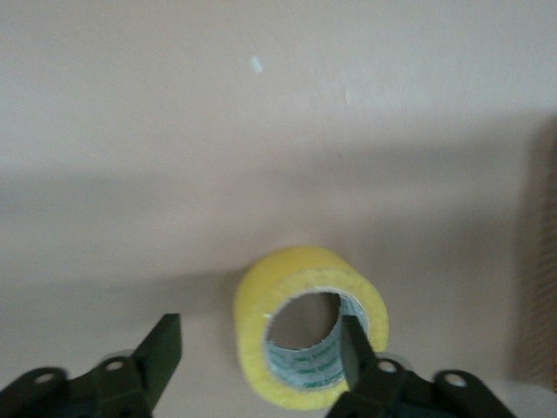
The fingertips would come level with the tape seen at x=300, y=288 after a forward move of 0.05 meters.
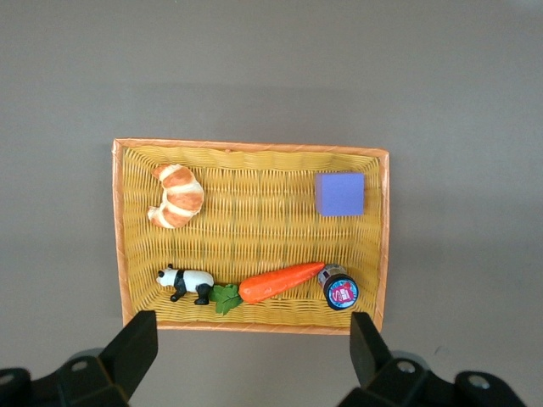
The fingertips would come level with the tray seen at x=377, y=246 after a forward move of 0.33 meters.
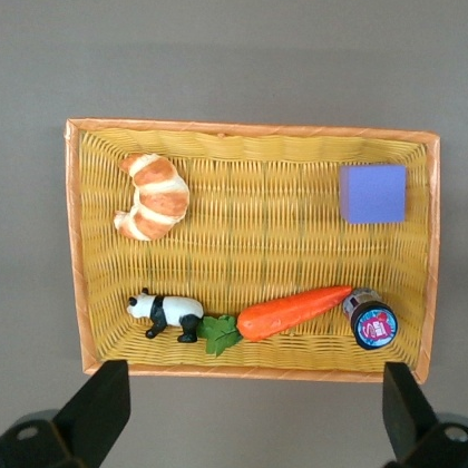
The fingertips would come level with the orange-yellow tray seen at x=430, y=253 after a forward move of 0.31 meters.
